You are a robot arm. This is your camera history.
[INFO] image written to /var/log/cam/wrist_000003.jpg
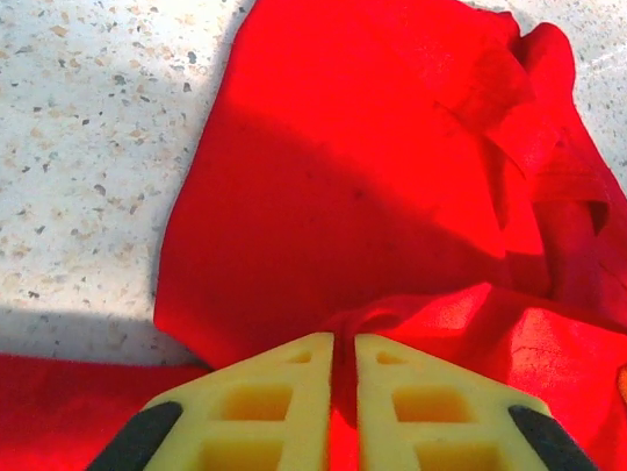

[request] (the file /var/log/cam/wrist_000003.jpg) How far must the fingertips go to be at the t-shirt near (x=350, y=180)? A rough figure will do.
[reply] 0.10 m.
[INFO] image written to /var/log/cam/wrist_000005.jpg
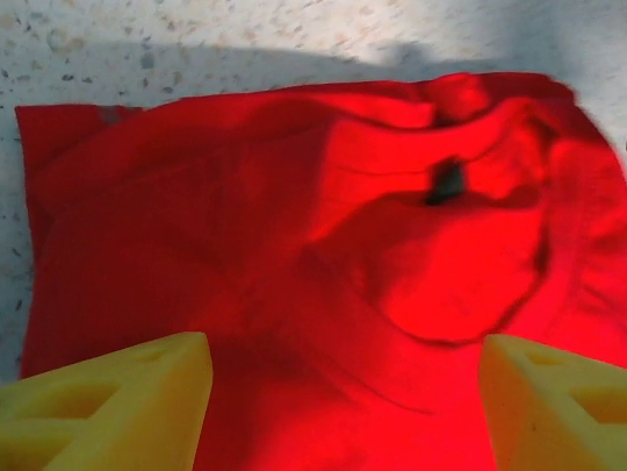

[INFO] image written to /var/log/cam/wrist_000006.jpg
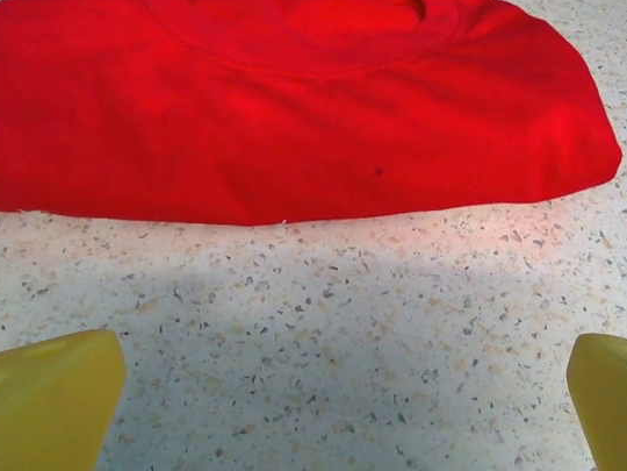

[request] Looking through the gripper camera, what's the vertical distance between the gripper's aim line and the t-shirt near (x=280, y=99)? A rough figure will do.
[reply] 0.02 m up.
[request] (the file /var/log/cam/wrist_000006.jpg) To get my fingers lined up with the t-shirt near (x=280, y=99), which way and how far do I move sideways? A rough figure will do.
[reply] 0.03 m left.
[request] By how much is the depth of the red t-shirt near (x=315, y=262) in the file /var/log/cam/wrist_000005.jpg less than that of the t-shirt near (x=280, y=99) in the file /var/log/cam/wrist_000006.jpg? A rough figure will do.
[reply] 0.06 m.
